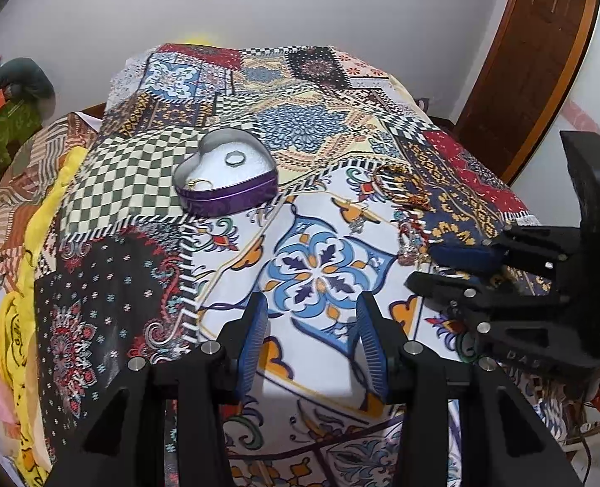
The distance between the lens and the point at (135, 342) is 0.147 m.
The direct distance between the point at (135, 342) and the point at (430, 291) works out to 0.206 m.
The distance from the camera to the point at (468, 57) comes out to 1.287 m.
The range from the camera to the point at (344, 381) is 0.113 m.
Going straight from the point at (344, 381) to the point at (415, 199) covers 0.174 m.
